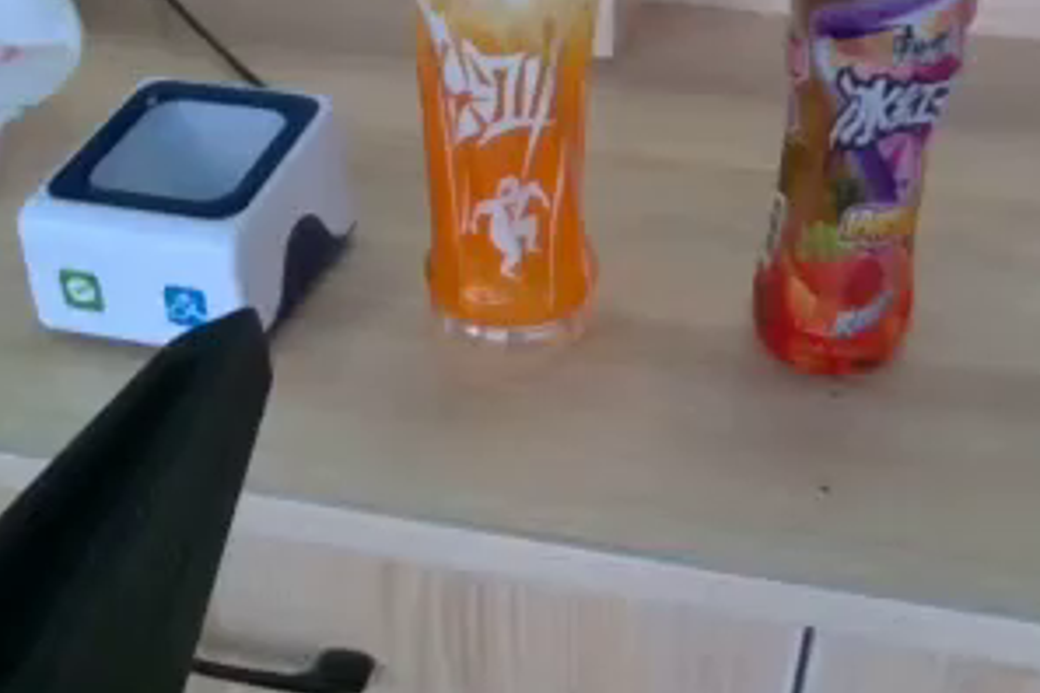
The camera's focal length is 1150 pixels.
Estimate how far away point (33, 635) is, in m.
0.083
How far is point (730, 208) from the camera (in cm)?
56.1
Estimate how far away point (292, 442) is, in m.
0.429
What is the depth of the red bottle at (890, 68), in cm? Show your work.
Real size ≈ 5.4 cm
Edge pixels: (791, 56), (954, 76)
Size in pixels = √((954 − 791)² + (76 − 56)²) = 164 px
Depth = focal length × real size ÷ size in pixels = 1150 × 5.4 ÷ 164 = 37.9 cm
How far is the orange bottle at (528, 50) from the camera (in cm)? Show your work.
Real size ≈ 6.0 cm
Edge pixels: (418, 50), (593, 50)
Size in pixels = 593 − 418 = 175 px
Depth = focal length × real size ÷ size in pixels = 1150 × 6.0 ÷ 175 = 39.4 cm
